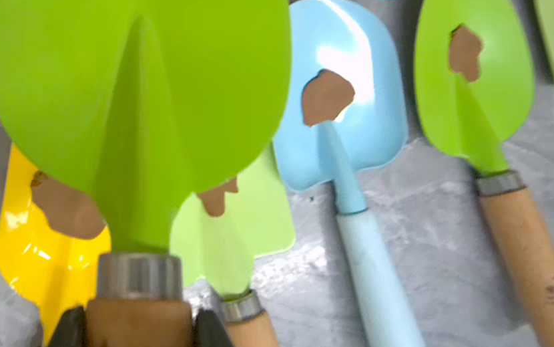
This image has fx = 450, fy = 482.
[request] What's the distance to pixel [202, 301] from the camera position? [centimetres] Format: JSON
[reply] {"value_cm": 23.5}
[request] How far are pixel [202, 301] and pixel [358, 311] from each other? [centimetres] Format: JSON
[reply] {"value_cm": 8.2}
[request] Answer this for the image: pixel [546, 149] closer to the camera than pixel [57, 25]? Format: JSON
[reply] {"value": false}
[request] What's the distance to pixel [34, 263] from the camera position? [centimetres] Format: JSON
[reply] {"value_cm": 19.4}
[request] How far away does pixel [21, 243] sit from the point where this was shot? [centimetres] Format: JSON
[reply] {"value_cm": 18.8}
